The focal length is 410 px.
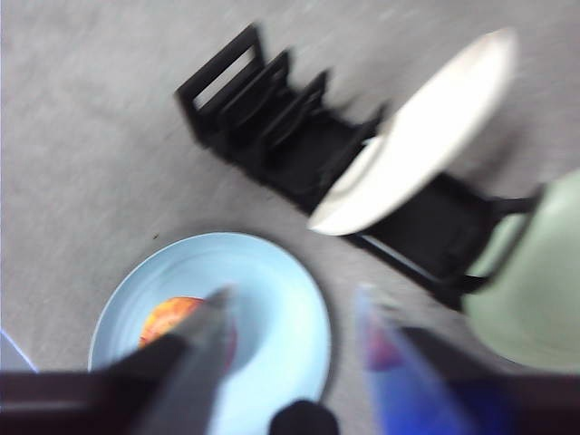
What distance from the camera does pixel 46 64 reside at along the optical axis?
0.53 m

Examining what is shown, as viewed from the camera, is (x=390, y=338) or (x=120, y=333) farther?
(x=120, y=333)

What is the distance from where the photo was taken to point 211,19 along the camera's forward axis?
1.829ft

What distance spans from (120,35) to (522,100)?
1.684 feet

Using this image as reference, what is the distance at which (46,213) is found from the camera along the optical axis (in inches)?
17.05

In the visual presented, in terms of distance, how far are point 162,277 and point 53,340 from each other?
0.11 m

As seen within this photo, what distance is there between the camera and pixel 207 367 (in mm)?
99

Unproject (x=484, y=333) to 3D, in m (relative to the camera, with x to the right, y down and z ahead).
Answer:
(0.140, 0.088, 0.308)

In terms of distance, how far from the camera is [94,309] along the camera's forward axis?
0.39 m

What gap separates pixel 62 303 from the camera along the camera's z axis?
15.32 inches

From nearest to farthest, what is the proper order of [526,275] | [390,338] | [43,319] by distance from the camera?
[390,338] → [526,275] → [43,319]

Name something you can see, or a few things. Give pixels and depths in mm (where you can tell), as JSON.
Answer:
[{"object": "apple", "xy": [161, 323]}, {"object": "plate", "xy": [276, 300], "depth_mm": 376}]

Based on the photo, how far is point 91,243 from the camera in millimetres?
416

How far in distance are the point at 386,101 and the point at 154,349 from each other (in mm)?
449

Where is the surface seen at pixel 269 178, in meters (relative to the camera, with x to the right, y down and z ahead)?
(-0.028, -0.039, 0.416)

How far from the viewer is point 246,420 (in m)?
0.34

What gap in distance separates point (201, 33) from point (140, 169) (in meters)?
0.22

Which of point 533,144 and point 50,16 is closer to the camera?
point 533,144
